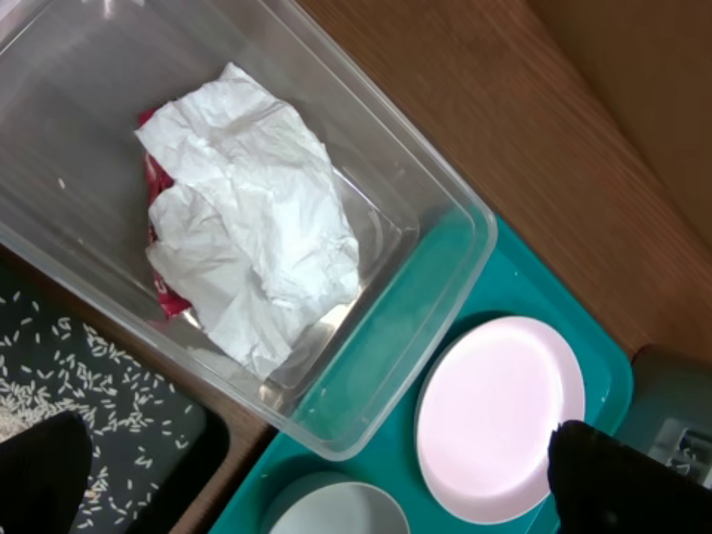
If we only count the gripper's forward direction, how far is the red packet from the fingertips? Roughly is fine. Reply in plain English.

19 centimetres ahead.

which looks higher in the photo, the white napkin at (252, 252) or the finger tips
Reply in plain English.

In the photo, the white napkin at (252, 252) appears higher than the finger tips.

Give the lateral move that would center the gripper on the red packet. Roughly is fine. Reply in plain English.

I'd say 9 centimetres left.

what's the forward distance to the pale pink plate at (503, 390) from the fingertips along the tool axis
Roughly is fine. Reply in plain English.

Around 28 centimetres forward.

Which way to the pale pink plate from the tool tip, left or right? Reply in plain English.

It's right for the pale pink plate.

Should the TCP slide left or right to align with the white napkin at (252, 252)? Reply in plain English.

For the white napkin, it's left.

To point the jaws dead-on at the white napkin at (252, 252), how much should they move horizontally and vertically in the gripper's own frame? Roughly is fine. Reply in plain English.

It's 4 centimetres left and 5 centimetres down.

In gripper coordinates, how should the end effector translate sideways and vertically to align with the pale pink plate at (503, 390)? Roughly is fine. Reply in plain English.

Shift 17 centimetres right and 23 centimetres down.

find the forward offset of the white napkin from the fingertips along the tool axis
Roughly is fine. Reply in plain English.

Approx. 21 centimetres.

